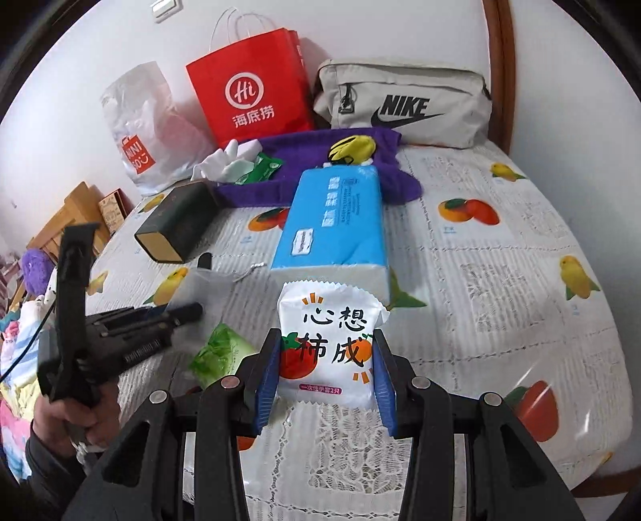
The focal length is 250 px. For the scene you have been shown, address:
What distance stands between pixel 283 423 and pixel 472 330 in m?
0.17

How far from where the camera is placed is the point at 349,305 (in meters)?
0.12

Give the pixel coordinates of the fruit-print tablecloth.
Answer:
(500, 281)

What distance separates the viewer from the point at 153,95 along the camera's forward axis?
0.32 metres

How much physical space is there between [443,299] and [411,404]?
0.15 meters

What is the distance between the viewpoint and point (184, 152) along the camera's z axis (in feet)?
1.45

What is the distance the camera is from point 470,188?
0.29 meters

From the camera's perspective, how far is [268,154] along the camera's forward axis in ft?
1.52

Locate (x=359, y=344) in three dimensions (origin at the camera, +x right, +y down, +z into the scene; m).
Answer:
(0.015, 0.032, 0.107)

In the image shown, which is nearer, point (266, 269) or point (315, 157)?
point (266, 269)

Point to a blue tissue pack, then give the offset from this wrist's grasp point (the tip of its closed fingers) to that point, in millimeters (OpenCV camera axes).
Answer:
(332, 224), offset (4, -75, 66)

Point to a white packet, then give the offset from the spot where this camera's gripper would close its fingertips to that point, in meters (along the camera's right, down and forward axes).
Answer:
[328, 340], offset (0.000, -0.005, -0.018)

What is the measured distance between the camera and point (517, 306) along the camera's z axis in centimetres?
17.4

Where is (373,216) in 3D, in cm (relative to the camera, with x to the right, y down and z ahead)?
(3.9, -4.6, 19.6)

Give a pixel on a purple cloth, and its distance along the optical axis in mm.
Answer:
(304, 160), 413 mm

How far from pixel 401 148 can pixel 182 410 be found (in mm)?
477

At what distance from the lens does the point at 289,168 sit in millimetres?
402

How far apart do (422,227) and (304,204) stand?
0.434ft

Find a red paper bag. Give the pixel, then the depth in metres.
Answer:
[252,96], 0.396 metres

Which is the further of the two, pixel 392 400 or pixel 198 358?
pixel 198 358

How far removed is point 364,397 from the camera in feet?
0.32

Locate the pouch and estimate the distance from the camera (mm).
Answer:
(200, 281), 266 mm

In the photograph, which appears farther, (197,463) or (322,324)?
(322,324)
